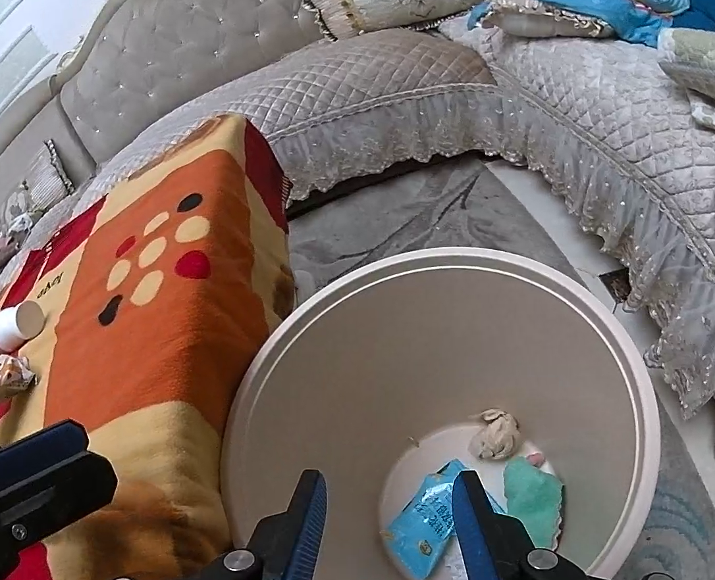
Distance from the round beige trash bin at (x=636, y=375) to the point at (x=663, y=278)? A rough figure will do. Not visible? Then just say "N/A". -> That's roughly 40 cm.
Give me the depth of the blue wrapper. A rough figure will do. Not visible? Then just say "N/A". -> Maybe 35 cm.
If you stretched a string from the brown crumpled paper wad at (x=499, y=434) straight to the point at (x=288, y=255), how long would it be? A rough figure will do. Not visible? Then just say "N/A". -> I'd say 33 cm.
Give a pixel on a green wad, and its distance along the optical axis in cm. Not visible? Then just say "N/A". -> (x=535, y=493), 33 cm
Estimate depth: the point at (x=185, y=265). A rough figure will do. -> The point at (x=185, y=265) sits about 27 cm away.
